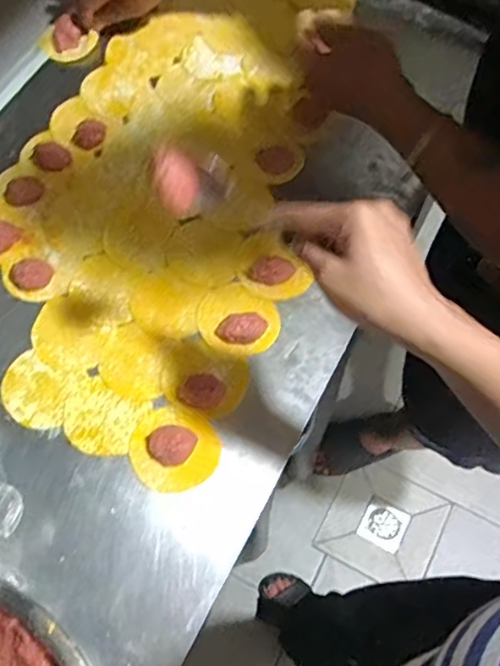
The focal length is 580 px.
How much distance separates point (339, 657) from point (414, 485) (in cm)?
42.9

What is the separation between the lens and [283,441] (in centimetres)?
54.4

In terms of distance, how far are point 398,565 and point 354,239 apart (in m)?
1.10

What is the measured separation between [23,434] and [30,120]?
0.38 meters

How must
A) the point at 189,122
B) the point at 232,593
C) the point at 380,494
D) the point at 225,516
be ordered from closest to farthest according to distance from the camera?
the point at 225,516
the point at 189,122
the point at 232,593
the point at 380,494

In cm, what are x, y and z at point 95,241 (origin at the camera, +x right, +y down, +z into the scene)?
(-16.4, -9.3, 62.0)

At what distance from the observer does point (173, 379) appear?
55.6cm

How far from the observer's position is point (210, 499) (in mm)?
512

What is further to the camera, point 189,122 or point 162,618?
point 189,122

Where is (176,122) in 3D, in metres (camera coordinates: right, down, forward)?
(-0.087, -0.236, 0.702)

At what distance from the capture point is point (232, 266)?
0.62m

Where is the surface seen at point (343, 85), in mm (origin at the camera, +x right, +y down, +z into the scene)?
(89, -238, 619)

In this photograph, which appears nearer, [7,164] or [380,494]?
[7,164]

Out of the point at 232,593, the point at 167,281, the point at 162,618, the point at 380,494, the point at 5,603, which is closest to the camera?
the point at 5,603

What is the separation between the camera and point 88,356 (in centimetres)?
56.1

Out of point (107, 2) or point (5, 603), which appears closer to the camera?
point (5, 603)

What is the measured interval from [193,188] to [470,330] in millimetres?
204

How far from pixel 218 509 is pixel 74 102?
0.49 m

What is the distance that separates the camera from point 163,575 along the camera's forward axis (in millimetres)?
474

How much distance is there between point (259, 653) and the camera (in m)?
1.21

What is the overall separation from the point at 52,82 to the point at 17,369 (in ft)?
1.21

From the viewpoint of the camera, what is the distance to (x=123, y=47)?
0.76 metres

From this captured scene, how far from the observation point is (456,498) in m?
1.33
